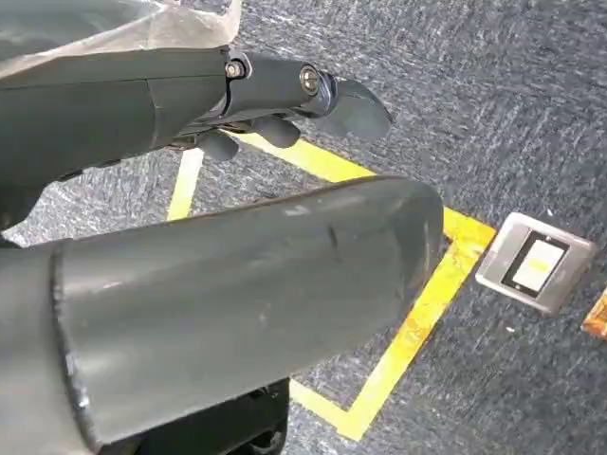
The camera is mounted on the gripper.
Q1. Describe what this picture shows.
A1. A dark grey robotic hand is held above a grey carpet marked with yellow tape, with a metal-framed rectangular fitting lying to the right.

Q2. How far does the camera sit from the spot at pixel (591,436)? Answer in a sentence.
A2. The range from the camera to the spot at pixel (591,436) is 24.9 inches.

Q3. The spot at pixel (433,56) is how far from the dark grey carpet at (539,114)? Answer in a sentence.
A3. The estimated distance from the spot at pixel (433,56) to the dark grey carpet at (539,114) is 6.2 inches.

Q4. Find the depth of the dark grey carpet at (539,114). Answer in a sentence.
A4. The dark grey carpet at (539,114) lies at roughly 21.5 inches from the camera.

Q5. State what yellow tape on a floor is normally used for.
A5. It is normally used to mark out an area or boundary on the floor.

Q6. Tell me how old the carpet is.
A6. I can't tell the carpet's age from this photo.

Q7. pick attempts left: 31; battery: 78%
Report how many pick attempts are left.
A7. 31 pick attempts

